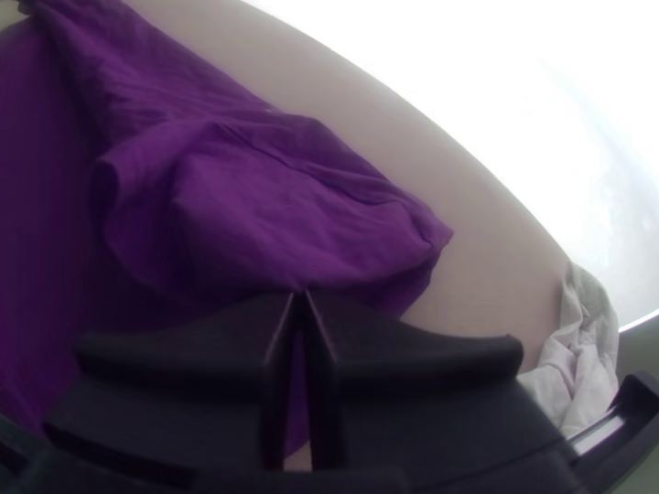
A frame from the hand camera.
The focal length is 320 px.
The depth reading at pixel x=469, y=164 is 35.1 centimetres.
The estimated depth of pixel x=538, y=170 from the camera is 44.7 centimetres.
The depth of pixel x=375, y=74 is 36.9 centimetres.
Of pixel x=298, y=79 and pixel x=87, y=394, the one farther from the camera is pixel x=298, y=79.
